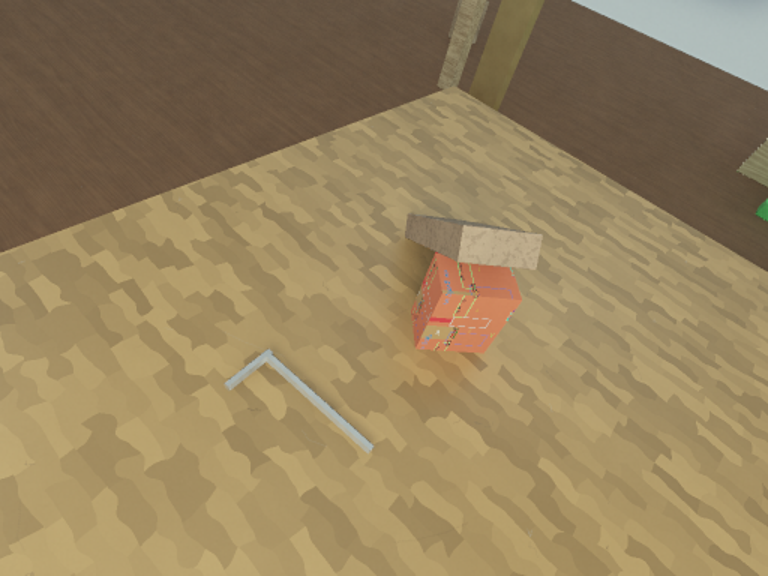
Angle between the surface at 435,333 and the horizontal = 90°
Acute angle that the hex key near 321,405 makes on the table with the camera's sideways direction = 39°
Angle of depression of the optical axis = 49°
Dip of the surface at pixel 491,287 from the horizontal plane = 0°
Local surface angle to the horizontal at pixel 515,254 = 52°
